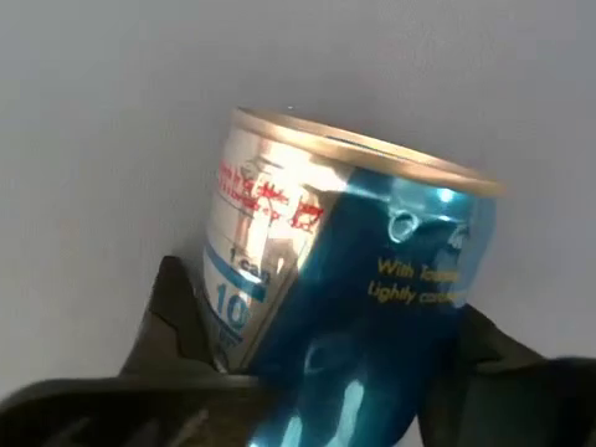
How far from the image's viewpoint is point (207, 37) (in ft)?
0.340

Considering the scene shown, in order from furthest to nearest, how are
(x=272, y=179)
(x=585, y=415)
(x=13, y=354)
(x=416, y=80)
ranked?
(x=13, y=354)
(x=416, y=80)
(x=272, y=179)
(x=585, y=415)

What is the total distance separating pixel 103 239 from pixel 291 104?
68mm

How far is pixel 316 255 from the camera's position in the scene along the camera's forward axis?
7.6 centimetres

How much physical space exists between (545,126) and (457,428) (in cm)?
7.7

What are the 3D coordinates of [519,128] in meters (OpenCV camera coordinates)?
(0.057, -0.025, 0.103)

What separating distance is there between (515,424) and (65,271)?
0.124m

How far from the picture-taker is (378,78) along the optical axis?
0.337ft

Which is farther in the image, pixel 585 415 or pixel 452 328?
pixel 452 328

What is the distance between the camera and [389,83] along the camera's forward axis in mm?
103

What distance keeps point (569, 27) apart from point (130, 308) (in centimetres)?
14.2

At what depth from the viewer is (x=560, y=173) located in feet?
0.343

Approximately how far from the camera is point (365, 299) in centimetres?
7.8

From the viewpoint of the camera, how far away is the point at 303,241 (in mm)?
76

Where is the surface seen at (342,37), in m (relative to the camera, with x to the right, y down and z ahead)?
(0.011, -0.047, 0.101)

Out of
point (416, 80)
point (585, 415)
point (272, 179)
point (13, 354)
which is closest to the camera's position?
point (585, 415)

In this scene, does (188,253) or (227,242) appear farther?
(188,253)

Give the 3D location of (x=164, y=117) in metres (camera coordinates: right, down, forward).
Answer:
(-0.036, -0.029, 0.110)

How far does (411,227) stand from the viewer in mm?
75

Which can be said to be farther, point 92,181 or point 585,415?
point 92,181

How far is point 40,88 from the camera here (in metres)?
0.110

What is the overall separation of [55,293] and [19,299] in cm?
1.3

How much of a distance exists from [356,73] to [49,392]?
0.305 ft
